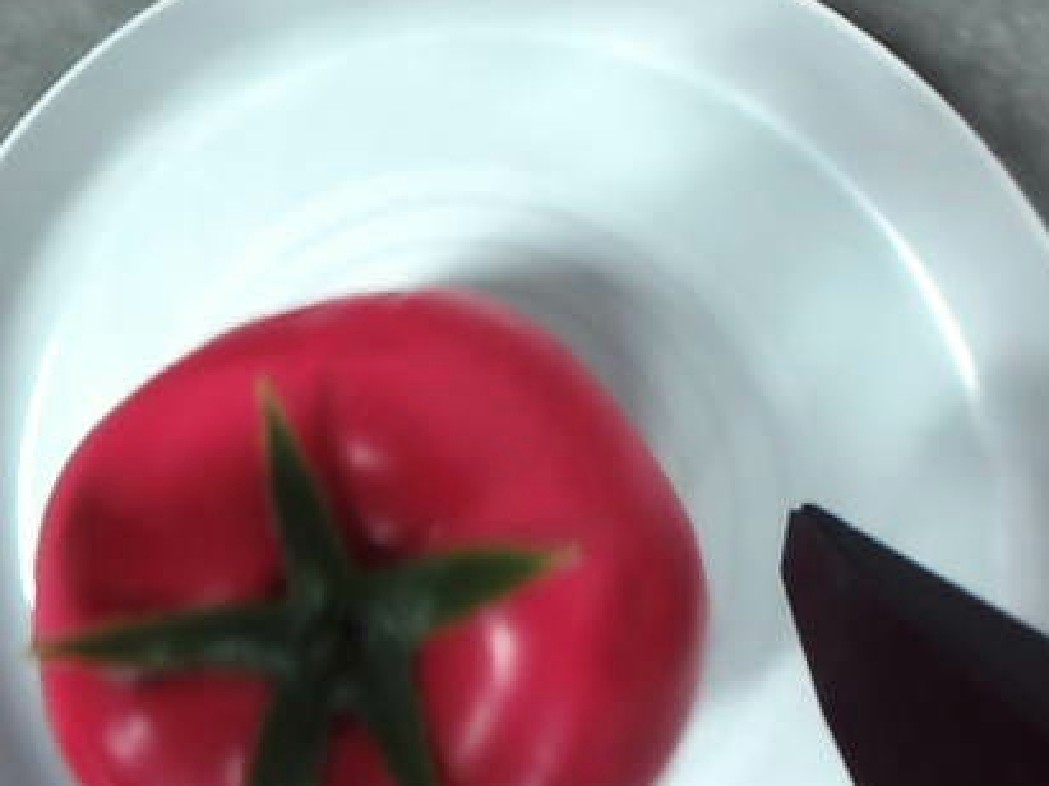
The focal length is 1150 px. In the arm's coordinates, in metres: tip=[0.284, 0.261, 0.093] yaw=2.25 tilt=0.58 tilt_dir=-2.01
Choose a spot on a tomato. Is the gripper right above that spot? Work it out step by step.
Tomato: at (368, 588)
Where the gripper would land: (407, 542)
Error right in the picture ≈ -0.004 m
Error up in the picture ≈ -0.005 m
Picture right, in the arm's axes = (cos(yaw), sin(yaw)) = (cos(2.25), sin(2.25)) = (-0.628, 0.778)
Picture up, in the arm's axes = (-sin(yaw), cos(yaw)) = (-0.778, -0.628)
Move = error right × picture right + error up × picture up = -0.004 × (-0.628, 0.778) + (-0.005) × (-0.778, -0.628) = (0.006, 0.000) m
Goal = tip + move = (0.284, 0.261) + (0.006, 0.000) = (0.290, 0.261) m
Distance to move = √(0.006² + 0.000²) = 0.006 m
Lined up (within 0.02 m)? 0.006 < 0.02, so yes
